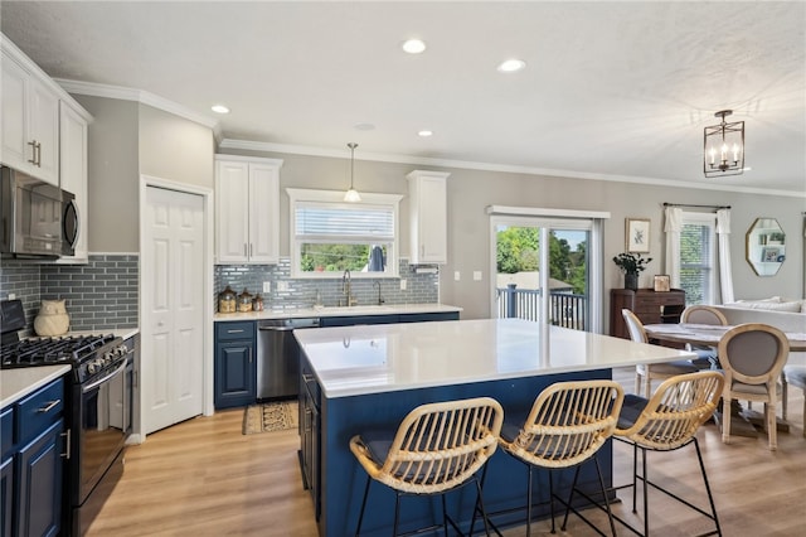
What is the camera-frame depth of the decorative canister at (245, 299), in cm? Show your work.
Opposite edges: (245, 288), (245, 312)
Physical size across the line of sight ~ 23.8 cm
Size in the image = 312 - 288 = 24 px
Focal length ~ 430 px
Depth = focal length * physical size / size in the image = 430 * 23.8 / 24 = 426.4 cm
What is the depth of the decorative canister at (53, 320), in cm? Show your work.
Opposite edges: (51, 300), (51, 337)
Physical size across the line of sight ~ 24.4 cm
Size in the image = 337 - 300 = 37 px
Depth = focal length * physical size / size in the image = 430 * 24.4 / 37 = 283.6 cm
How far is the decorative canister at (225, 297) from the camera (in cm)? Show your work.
Opposite edges: (227, 285), (227, 313)
Physical size across the line of sight ~ 28.4 cm
Size in the image = 313 - 285 = 28 px
Depth = focal length * physical size / size in the image = 430 * 28.4 / 28 = 436.1 cm
